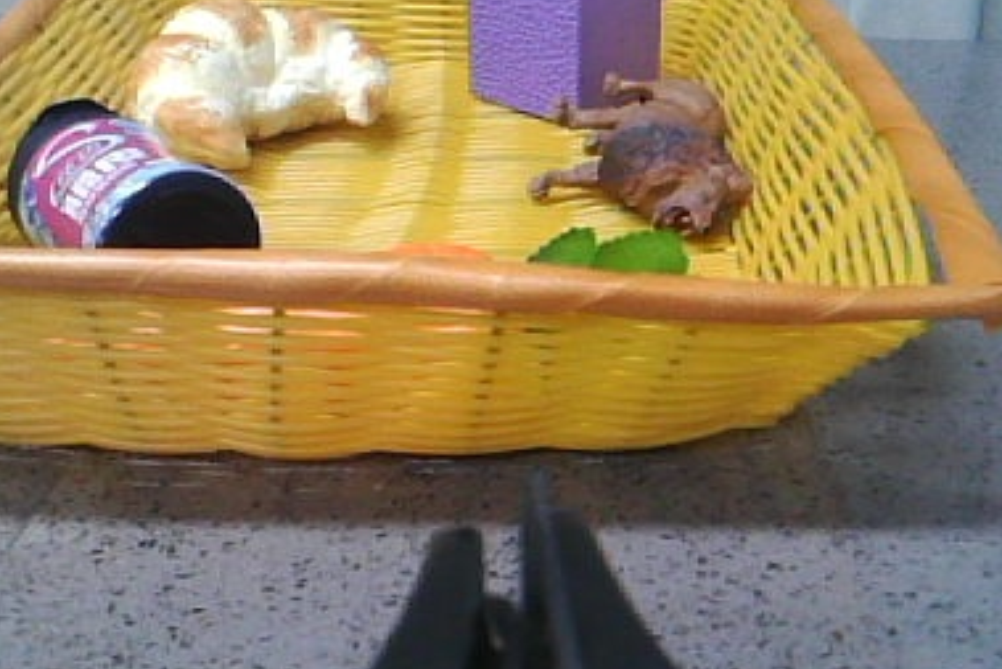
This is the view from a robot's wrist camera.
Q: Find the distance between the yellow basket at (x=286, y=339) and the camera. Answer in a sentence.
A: The yellow basket at (x=286, y=339) has a depth from the camera of 26.9 centimetres.
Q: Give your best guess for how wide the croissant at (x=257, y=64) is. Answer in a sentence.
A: The croissant at (x=257, y=64) is approximately 9.6 centimetres in width.
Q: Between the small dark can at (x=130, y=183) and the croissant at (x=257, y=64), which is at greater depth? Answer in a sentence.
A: Comparing the small dark can at (x=130, y=183) with the croissant at (x=257, y=64), the object at greater depth is the croissant.
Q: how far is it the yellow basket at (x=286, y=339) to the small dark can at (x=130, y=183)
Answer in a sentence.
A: Taking depth into account, the yellow basket at (x=286, y=339) and the small dark can at (x=130, y=183) are 9.4 centimetres apart.
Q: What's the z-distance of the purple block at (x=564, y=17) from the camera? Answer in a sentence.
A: The purple block at (x=564, y=17) lies at roughly 50.8 centimetres from the camera.
